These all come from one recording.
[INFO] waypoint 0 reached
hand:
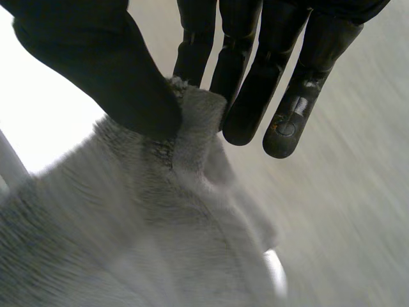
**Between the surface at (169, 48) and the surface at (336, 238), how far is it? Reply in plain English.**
The straight-line distance between the surface at (336, 238) and the surface at (169, 48) is 67.5 centimetres.

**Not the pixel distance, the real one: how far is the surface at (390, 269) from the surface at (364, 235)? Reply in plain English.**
A string stretched from the surface at (390, 269) to the surface at (364, 235) would measure 9.4 centimetres.

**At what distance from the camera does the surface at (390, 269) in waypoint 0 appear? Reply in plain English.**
The range from the camera to the surface at (390, 269) in waypoint 0 is 59.6 centimetres.

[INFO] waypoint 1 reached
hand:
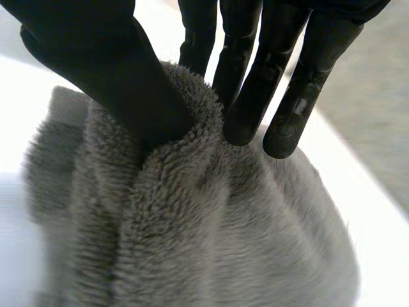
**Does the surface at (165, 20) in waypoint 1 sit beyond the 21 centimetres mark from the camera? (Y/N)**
Y

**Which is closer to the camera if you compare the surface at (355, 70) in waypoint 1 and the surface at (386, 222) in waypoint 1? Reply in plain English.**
The surface at (355, 70) in waypoint 1 and the surface at (386, 222) in waypoint 1 differ in depth, and the closer of them is the surface at (386, 222) in waypoint 1.

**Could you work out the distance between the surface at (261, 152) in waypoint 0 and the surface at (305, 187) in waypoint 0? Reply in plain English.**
Straight-line distance, the surface at (261, 152) in waypoint 0 to the surface at (305, 187) in waypoint 0: 14.0 centimetres.

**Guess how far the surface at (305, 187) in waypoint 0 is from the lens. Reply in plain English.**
Measured from the camera, the surface at (305, 187) in waypoint 0 is 64.1 centimetres away.

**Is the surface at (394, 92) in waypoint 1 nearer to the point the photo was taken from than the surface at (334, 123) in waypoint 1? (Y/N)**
Y

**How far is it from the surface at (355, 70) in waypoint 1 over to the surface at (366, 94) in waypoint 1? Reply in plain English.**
The distance separating the surface at (355, 70) in waypoint 1 and the surface at (366, 94) in waypoint 1 is roughly 8.5 centimetres.

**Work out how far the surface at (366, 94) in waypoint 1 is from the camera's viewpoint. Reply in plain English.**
Judging by eye, the surface at (366, 94) in waypoint 1 is 69.8 centimetres from the camera.

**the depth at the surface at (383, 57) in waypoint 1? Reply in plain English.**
Relative to the camera, the surface at (383, 57) in waypoint 1 sits at a depth of 67.9 centimetres.

